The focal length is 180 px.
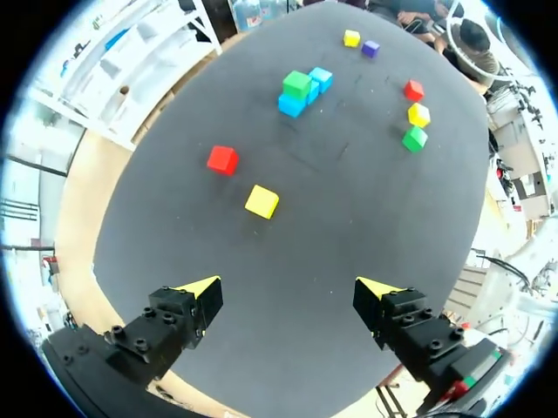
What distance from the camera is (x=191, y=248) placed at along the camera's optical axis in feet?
0.81

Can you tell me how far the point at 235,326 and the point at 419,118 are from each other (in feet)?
1.50

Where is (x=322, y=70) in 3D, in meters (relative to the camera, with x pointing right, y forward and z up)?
(0.057, 0.231, 0.236)

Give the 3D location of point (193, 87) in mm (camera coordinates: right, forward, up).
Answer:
(-189, 272, 255)

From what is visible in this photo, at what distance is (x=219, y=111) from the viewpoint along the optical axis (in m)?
0.26

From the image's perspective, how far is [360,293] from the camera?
0.10 meters

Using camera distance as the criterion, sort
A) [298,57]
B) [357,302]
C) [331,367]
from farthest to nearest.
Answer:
[298,57], [331,367], [357,302]

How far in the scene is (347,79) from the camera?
26.1 cm

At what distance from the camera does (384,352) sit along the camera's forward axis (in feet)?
0.71

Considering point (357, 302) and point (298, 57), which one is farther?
point (298, 57)

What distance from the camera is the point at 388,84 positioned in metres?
0.26

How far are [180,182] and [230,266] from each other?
15.4 cm

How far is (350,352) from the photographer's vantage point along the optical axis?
0.725ft

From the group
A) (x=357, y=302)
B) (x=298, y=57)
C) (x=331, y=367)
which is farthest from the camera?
(x=298, y=57)

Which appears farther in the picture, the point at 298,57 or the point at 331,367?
the point at 298,57

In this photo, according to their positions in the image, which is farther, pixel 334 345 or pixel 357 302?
pixel 334 345

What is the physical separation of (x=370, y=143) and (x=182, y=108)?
0.34 meters

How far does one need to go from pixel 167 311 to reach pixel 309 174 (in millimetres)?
228

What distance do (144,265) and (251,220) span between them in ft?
0.74

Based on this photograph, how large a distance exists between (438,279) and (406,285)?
0.260 feet

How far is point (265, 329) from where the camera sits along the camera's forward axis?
0.23 m

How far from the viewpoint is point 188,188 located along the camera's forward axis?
0.25 m

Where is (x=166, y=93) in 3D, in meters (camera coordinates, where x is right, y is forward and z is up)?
(-0.997, 1.031, 0.990)
